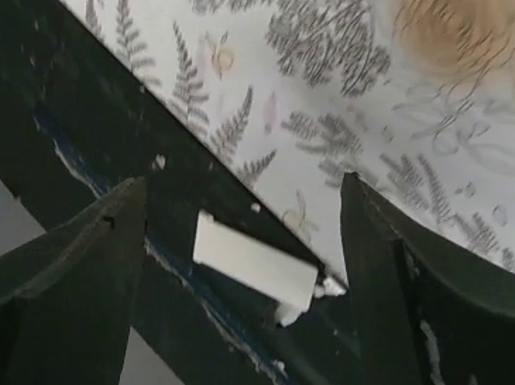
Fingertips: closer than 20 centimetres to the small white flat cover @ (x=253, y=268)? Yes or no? yes
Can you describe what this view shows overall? A pale surface decorated with fern-like leaves and other plant designs fills the upper right, next to a dark area running diagonally across the view. A white, roughly rectangular object lies on the dark area, with a blue strip to its left. Two dark gripper fingers reach in from the lower left and lower right.
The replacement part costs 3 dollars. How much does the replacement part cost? The replacement part costs 3 dollars.
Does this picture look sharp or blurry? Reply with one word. Blurry
